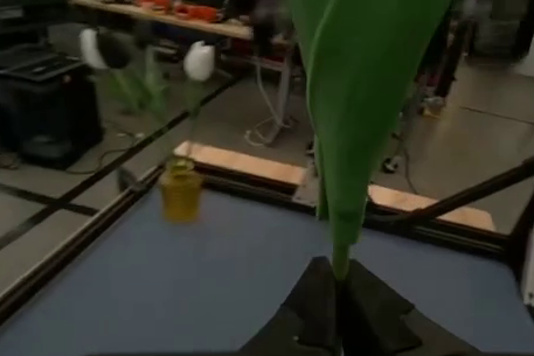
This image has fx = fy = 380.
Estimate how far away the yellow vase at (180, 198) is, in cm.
68.3
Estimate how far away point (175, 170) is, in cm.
65.1
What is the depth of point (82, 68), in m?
2.244
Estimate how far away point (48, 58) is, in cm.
224.0
